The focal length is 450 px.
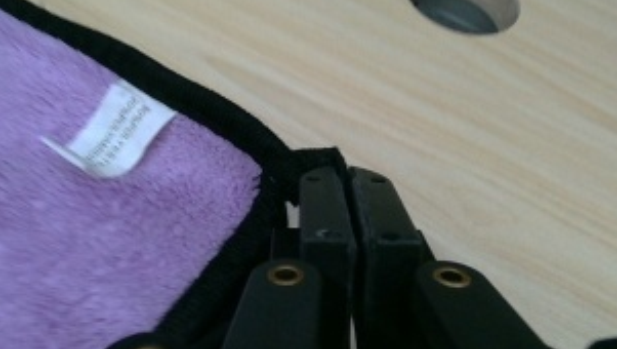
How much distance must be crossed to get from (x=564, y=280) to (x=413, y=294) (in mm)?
83

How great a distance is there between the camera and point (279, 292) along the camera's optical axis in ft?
0.213

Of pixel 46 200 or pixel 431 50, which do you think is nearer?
pixel 46 200

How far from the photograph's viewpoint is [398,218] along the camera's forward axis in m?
0.081

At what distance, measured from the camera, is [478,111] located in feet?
0.518

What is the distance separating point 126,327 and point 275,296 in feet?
0.135

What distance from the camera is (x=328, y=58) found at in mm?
162

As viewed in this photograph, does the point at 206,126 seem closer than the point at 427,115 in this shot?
Yes

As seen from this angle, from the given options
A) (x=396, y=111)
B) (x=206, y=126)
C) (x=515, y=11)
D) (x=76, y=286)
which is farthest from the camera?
(x=515, y=11)

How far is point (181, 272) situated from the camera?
0.092 m

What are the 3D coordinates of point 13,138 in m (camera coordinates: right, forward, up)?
(-0.083, 0.122, 0.010)

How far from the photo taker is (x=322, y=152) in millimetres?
124

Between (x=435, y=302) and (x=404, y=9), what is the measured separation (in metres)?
0.147

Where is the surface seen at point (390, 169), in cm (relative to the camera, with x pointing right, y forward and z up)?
(2.6, 14.1, 0.2)

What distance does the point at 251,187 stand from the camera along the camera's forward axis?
0.348ft

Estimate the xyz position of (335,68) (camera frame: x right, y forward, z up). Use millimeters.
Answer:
(9, 160, 38)

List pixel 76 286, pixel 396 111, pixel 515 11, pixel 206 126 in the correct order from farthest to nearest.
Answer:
1. pixel 515 11
2. pixel 396 111
3. pixel 206 126
4. pixel 76 286

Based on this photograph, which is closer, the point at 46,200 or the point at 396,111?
the point at 46,200

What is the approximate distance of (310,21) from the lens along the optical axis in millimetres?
171

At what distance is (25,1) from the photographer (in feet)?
0.513

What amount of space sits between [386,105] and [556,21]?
94 millimetres

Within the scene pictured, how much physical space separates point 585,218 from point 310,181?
0.320 ft

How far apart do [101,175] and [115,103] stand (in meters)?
0.024
